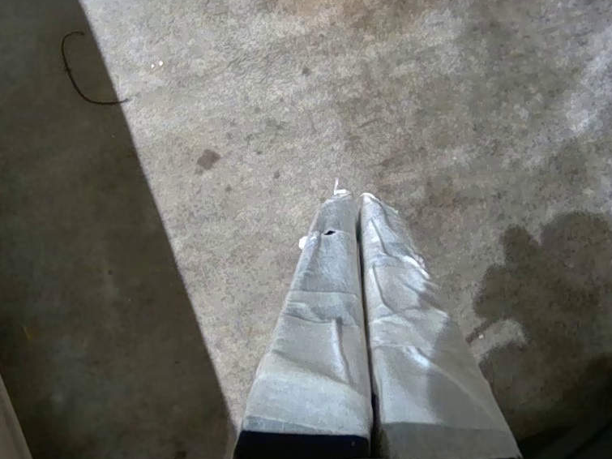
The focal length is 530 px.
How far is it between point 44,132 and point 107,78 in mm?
92

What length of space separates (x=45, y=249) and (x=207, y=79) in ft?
0.847

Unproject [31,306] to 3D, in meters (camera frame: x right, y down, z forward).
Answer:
(-0.306, 0.086, 0.579)

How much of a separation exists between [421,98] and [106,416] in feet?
1.603

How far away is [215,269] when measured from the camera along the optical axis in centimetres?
56.9

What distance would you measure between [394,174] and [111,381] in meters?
0.384

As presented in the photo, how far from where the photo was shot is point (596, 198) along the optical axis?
0.547 m

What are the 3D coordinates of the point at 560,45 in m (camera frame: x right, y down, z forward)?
(0.263, -0.190, 0.543)

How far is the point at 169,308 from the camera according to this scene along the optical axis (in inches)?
22.55

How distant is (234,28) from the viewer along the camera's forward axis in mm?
560

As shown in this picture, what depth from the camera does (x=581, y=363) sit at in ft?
1.820

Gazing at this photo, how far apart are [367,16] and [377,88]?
0.076m

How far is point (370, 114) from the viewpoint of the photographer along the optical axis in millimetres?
555

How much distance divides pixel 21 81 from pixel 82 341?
0.964ft

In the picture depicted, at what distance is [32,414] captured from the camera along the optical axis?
0.582m

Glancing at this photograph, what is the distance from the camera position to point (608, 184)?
54.6 cm

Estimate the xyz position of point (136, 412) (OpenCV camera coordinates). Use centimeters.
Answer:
(-18.9, 20.3, 57.8)

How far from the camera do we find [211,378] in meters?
0.573
